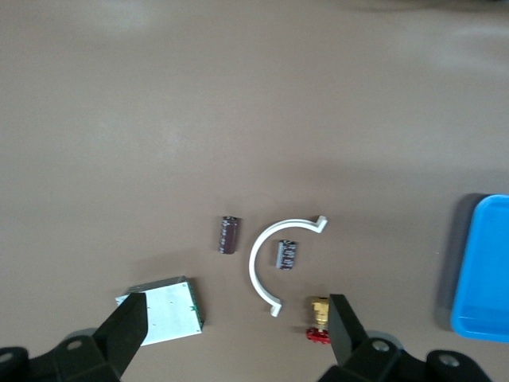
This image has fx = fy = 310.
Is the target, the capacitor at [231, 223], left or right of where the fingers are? Left, I think.
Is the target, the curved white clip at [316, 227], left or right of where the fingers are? Right, I think.
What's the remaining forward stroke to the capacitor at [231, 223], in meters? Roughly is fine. About 0.37 m along the axis.
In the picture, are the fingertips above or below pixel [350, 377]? The fingertips appear above pixel [350, 377] in the picture.
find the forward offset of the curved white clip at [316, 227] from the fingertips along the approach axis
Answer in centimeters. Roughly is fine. About 37 cm.
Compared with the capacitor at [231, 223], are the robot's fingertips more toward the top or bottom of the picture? The robot's fingertips are closer to the bottom edge than the capacitor at [231, 223].
